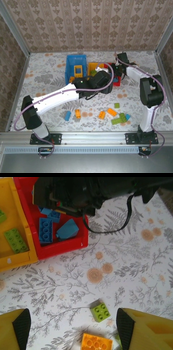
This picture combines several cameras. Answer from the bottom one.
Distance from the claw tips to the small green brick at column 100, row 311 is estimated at 0.229 meters.
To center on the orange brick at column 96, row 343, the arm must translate right.
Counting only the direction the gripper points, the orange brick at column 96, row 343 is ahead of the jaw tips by 0.117 meters.
